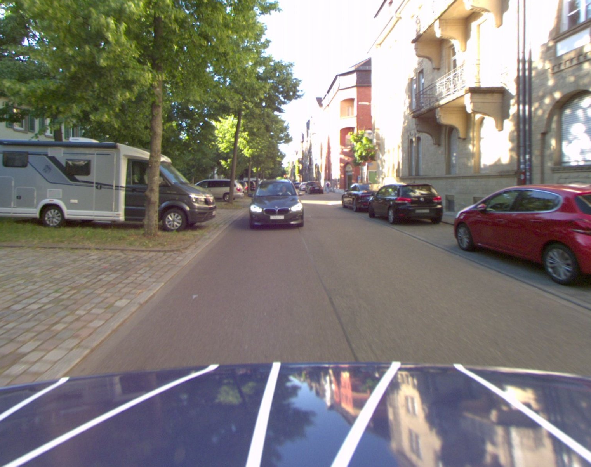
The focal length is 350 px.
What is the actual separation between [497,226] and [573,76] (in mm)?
5757

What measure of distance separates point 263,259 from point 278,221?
10.9ft

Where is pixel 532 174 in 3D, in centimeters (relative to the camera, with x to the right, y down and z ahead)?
(715, -185, 1096)

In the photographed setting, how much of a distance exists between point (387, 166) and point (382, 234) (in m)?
15.3

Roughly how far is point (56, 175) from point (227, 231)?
5.40m

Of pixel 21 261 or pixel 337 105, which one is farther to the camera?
pixel 337 105

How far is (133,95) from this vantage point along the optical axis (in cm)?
592

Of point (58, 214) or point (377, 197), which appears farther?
point (377, 197)

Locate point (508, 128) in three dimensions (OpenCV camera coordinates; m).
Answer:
(6.85, -3.43, 11.45)

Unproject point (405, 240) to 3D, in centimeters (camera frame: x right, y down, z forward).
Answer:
(308, 16, 1032)

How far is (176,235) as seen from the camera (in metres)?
10.2

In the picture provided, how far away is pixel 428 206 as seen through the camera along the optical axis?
11991 millimetres

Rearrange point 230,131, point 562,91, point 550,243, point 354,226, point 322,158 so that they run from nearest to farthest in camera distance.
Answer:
1. point 550,243
2. point 562,91
3. point 354,226
4. point 230,131
5. point 322,158

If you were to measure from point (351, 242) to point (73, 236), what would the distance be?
293 inches

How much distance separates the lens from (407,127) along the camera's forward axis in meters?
20.2

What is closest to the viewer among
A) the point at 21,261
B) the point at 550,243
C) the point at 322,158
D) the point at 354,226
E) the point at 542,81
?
the point at 550,243

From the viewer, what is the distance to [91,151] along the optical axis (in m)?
9.73

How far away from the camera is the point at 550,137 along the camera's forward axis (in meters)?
10.3

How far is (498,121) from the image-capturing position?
1162 centimetres

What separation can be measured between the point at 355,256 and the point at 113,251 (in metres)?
5.39

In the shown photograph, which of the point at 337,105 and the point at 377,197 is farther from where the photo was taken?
the point at 337,105

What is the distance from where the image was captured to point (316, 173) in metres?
74.6

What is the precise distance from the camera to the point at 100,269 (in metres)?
6.45
